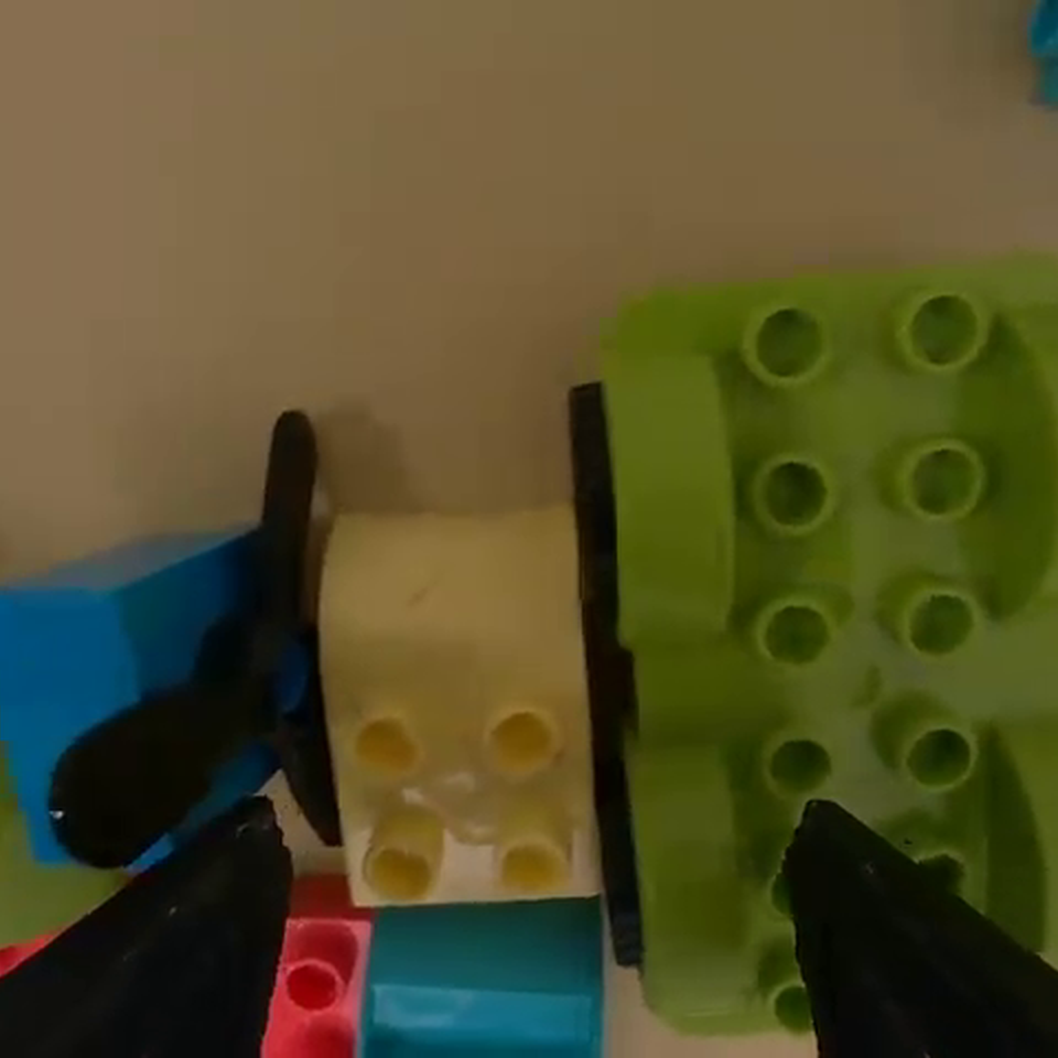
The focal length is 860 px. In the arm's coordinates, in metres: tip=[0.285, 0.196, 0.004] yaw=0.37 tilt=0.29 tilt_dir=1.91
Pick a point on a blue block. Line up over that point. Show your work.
Blue block: pixel (470, 979)
Going straight down, the gripper lands at: (534, 820)
Gap right in the image ≈ -0.008 m
Gap up in the image ≈ -0.026 m
Image right, in the arm's axes = (cos(yaw), sin(yaw)) = (cos(0.37), sin(0.37)) = (0.932, 0.362)
Image up, in the arm's axes = (-sin(yaw), cos(yaw)) = (-0.362, 0.932)
Move = gap right * image right + gap up * image up = -0.008 * (0.932, 0.362) + (-0.026) * (-0.362, 0.932) = (0.002, -0.027) m
Goal = tip + move = (0.285, 0.196) + (0.002, -0.027) = (0.287, 0.169) m
Distance to move = sqrt(0.002^2 + (-0.027)^2) = 0.027 m
Lined up before the move (within 0.02 m)? 0.027 >= 0.02, so no
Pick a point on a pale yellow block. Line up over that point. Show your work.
Pale yellow block: pixel (450, 616)
Going straight down, the gripper lands at: (534, 820)
Gap right in the image ≈ -0.009 m
Gap up in the image ≈ 0.025 m
Image right, in the arm's axes = (cos(yaw), sin(yaw)) = (cos(0.37), sin(0.37)) = (0.932, 0.362)
Image up, in the arm's axes = (-sin(yaw), cos(yaw)) = (-0.362, 0.932)
Move = gap right * image right + gap up * image up = -0.009 * (0.932, 0.362) + 0.025 * (-0.362, 0.932) = (-0.017, 0.020) m
Goal = tip + move = (0.285, 0.196) + (-0.017, 0.020) = (0.268, 0.216) m
Distance to move = sqrt((-0.017)^2 + 0.020^2) = 0.026 m
Lined up before the move (within 0.02 m)? 0.026 >= 0.02, so no
